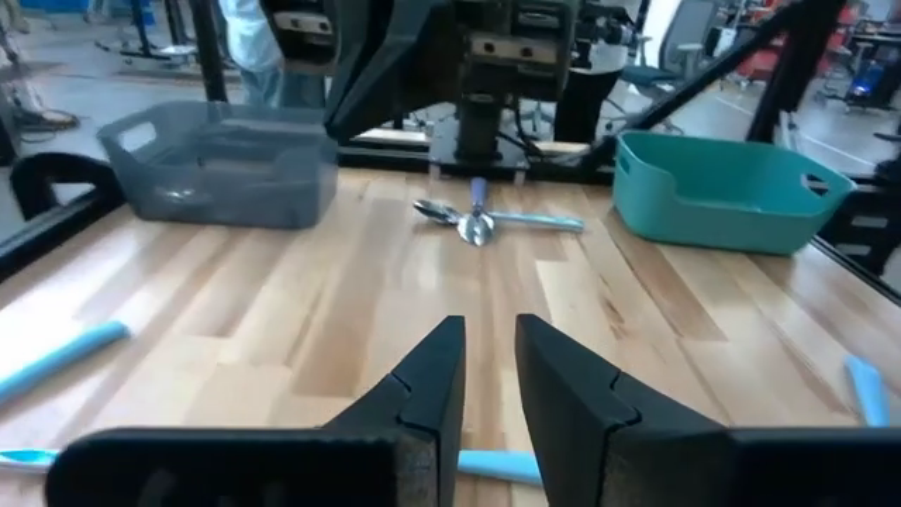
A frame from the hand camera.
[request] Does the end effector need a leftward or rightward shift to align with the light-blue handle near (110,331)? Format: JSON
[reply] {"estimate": "left"}
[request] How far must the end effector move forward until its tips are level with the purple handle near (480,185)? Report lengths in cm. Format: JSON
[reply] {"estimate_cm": 44.5}
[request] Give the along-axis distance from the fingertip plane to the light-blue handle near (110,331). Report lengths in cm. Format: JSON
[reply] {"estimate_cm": 15.9}
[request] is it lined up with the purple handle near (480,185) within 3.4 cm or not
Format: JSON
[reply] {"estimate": false}
